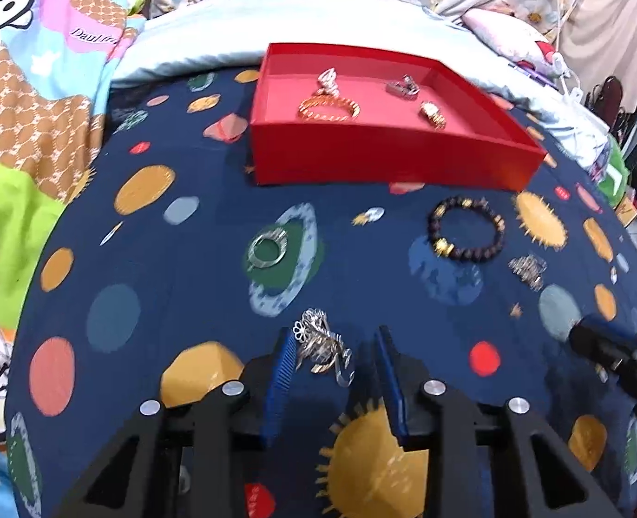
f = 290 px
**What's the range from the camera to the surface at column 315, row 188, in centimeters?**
19.3

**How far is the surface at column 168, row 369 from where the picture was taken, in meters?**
0.119

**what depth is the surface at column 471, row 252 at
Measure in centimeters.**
17.0

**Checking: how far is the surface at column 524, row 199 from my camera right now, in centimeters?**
21.4

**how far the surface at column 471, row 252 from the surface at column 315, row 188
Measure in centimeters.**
11.5

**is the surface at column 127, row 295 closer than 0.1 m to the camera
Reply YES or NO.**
NO

